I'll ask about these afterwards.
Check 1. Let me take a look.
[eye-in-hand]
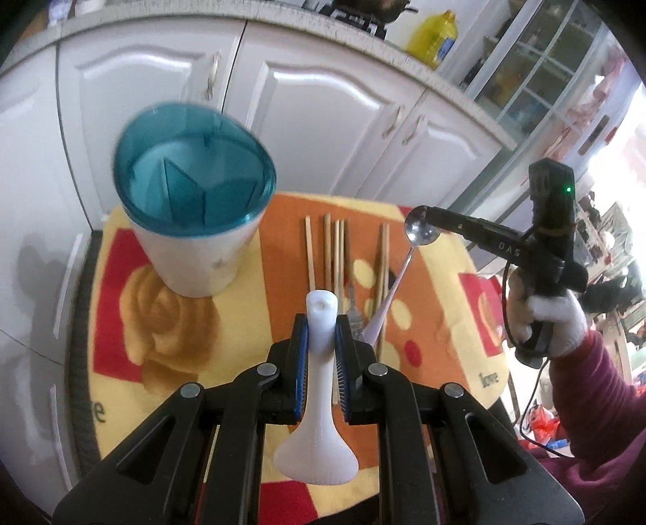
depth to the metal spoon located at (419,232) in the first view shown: 24.6 centimetres
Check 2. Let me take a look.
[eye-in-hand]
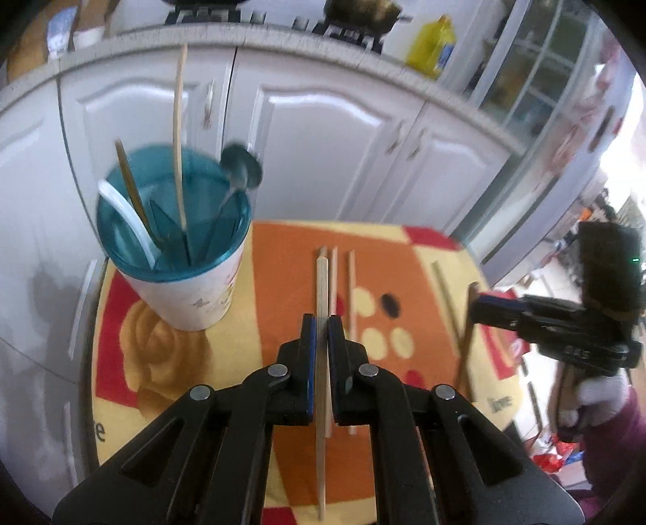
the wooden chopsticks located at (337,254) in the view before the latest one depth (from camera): 31.7 centimetres
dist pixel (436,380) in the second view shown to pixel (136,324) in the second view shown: 35.7 centimetres
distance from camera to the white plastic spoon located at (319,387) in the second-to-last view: 11.4 centimetres
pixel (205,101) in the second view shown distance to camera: 39.5 centimetres
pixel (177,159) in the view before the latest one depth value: 17.8 centimetres
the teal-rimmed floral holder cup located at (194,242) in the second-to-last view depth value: 13.7 centimetres
